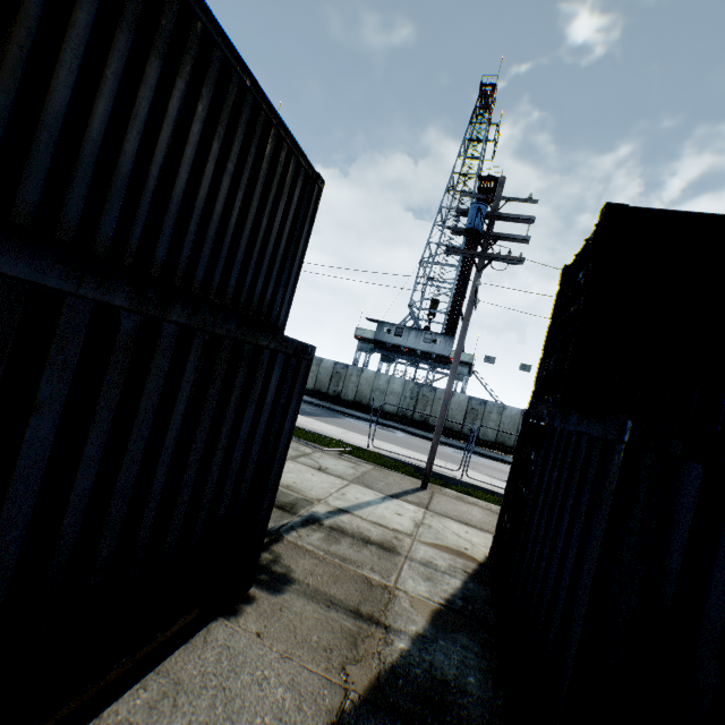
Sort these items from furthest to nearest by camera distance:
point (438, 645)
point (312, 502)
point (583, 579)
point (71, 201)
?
point (312, 502) > point (438, 645) > point (71, 201) > point (583, 579)

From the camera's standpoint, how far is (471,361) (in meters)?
31.6

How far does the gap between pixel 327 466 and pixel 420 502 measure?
2.84m

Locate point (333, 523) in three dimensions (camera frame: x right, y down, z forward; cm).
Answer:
(-54, 301, 677)

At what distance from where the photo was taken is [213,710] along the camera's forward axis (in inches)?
111

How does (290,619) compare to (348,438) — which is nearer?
(290,619)

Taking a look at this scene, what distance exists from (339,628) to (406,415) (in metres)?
24.1

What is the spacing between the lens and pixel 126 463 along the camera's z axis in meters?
2.36

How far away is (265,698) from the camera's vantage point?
3027 mm

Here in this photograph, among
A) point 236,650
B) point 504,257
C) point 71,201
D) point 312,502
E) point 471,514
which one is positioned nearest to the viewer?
point 71,201

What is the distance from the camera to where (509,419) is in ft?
84.5

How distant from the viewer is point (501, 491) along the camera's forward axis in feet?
44.1

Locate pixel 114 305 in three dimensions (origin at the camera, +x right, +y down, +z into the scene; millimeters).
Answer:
(-1386, -320, 2029)

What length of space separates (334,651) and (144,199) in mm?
4928

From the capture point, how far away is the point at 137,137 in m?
3.35

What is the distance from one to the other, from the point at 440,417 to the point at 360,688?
807 centimetres

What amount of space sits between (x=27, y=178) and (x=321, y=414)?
68.4ft

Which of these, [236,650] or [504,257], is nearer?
[236,650]

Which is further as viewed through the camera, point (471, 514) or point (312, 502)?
point (471, 514)

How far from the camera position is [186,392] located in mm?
2707

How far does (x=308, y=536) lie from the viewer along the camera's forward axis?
603cm

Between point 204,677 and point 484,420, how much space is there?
2534 cm

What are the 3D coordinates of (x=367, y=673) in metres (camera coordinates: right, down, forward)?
(0.05, 3.05, 3.56)
